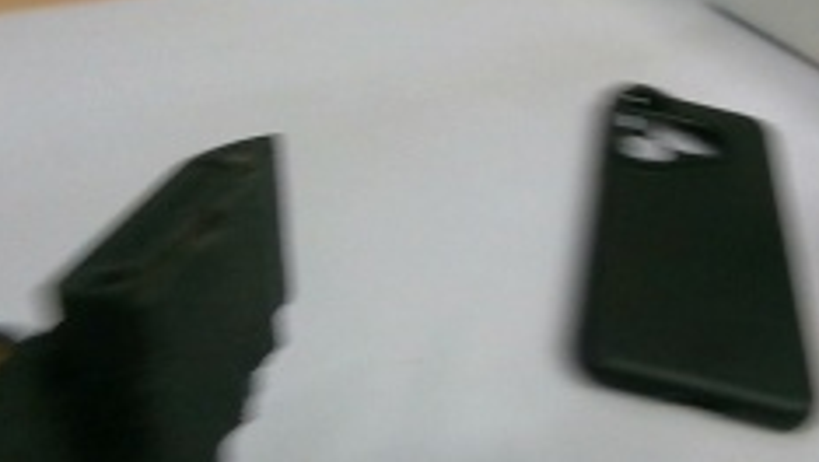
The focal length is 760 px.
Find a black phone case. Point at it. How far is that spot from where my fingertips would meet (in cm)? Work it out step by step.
Where the fingertips would meet: at (558, 212), depth ≈ 11.4 cm
Black phone case: at (691, 334), depth ≈ 23.7 cm
Forward = object depth - fingertip depth = 23.7 - 11.4 = 12.3 cm
Right of the fingertips ≈ 5.2 cm
Down from the fingertips ≈ 4.6 cm
Straight-line distance = √(forward² + right² + down²) = √(12.3² + 5.2² + 4.6²) = 14.1 cm
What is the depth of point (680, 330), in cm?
23.7
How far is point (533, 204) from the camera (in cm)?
29.1
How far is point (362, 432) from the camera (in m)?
0.20
